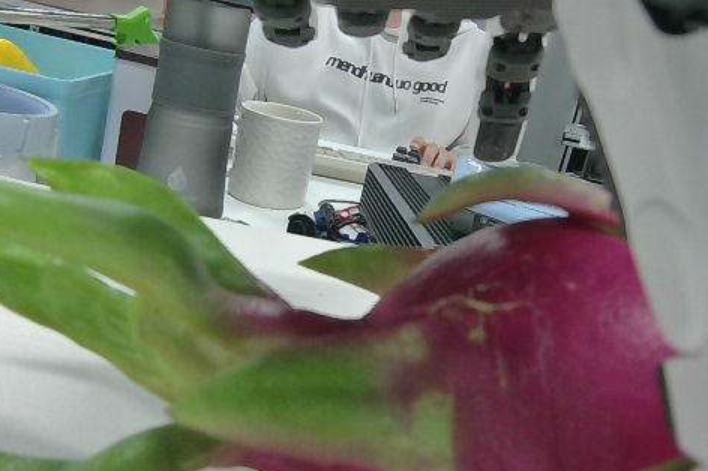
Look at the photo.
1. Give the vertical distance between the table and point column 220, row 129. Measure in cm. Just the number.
2.0
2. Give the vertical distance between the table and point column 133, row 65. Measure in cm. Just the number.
4.9
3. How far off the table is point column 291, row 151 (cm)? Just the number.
0.0
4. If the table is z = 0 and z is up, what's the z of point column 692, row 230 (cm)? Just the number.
12.1
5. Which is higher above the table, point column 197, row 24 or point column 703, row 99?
point column 703, row 99
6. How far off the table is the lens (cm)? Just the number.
13.3
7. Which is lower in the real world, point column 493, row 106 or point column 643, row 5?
point column 493, row 106
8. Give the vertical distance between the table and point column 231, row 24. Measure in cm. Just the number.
10.7
